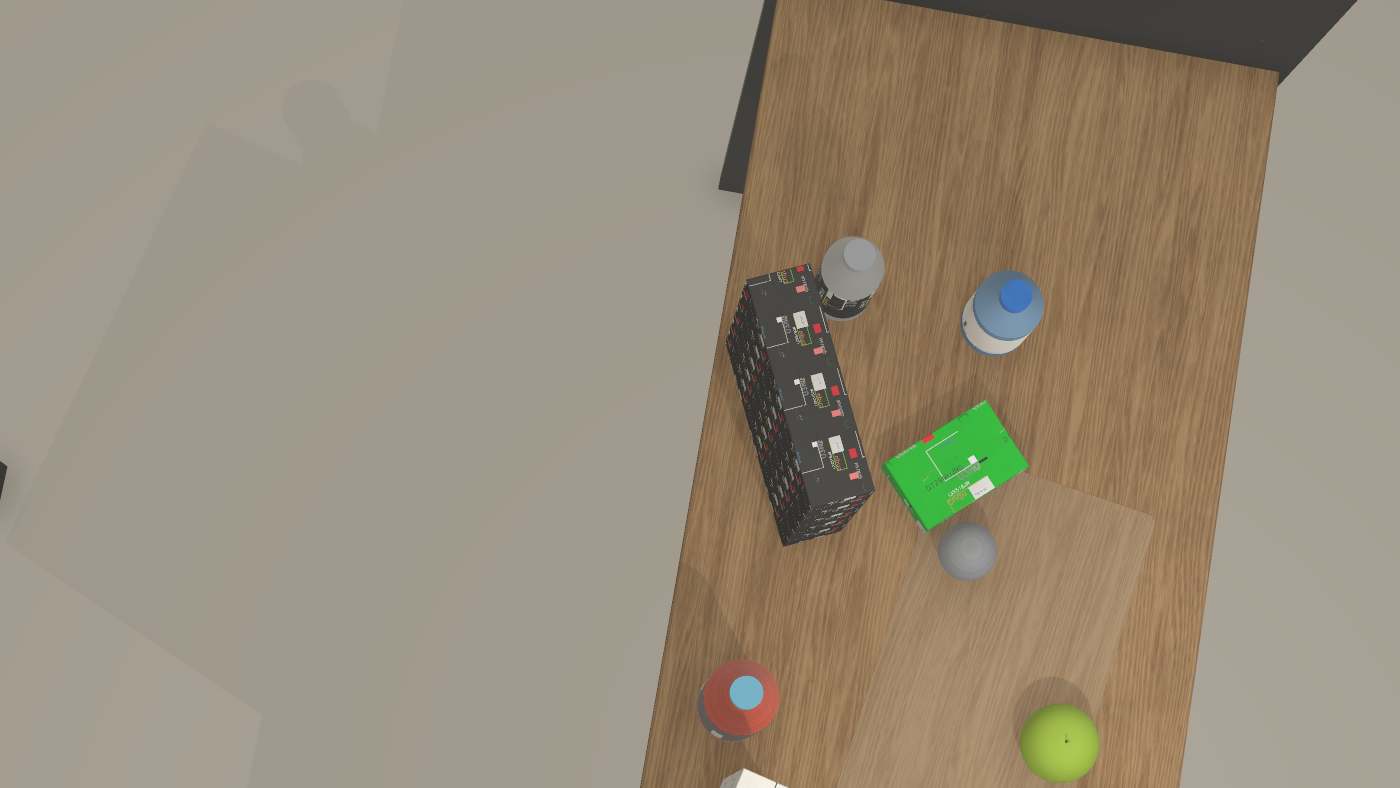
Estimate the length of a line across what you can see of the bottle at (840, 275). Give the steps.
Actual span: about 5.8 cm
Opposite edges: (820, 265), (874, 292)
Span in the image = sqrt((874 - 820)^2 + (292 - 265)^2) = 60 px
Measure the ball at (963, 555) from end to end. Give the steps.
Actual span: about 5.5 cm
Opposite edges: (947, 572), (987, 531)
Span in the image = sqrt((987 - 947)^2 + (572 - 531)^2) = 57 px
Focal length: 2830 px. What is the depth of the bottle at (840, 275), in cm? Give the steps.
Depth = focal length * actual span / span in the image = 2830 * 5.8 / 60 = 273.6 cm
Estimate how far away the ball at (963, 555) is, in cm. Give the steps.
Depth = focal length * actual span / span in the image = 2830 * 5.5 / 57 = 273.1 cm
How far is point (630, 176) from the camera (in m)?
3.73
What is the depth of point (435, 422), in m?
3.66
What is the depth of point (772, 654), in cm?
274.5
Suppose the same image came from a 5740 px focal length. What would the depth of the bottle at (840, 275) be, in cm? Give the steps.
Depth = focal length * actual span / span in the image = 5740 * 5.8 / 60 = 554.9 cm
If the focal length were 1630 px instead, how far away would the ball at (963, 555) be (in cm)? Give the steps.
Depth = focal length * actual span / span in the image = 1630 * 5.5 / 57 = 157.3 cm
